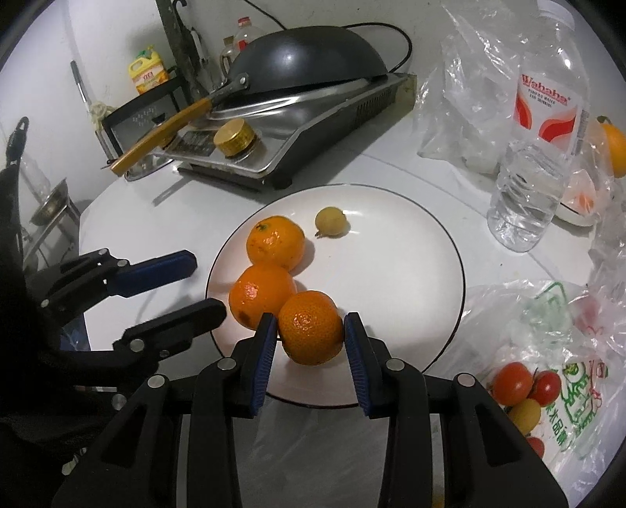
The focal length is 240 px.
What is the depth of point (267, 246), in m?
0.16
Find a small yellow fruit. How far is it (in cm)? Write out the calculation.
Location: (331, 223)
Edge pixels: (315, 222), (347, 220)
Apparent span = √((347 − 315)² + (222 − 220)²) = 32 px
Actual span ≈ 2.6 cm
Distance = focal length × actual span / apparent span = 240 × 2.6 / 32 = 19.5 cm
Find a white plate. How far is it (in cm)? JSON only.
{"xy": [394, 270], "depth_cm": 17.1}
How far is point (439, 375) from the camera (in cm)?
12.0
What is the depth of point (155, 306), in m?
0.20
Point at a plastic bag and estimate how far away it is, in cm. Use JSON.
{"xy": [466, 101], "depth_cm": 16.4}
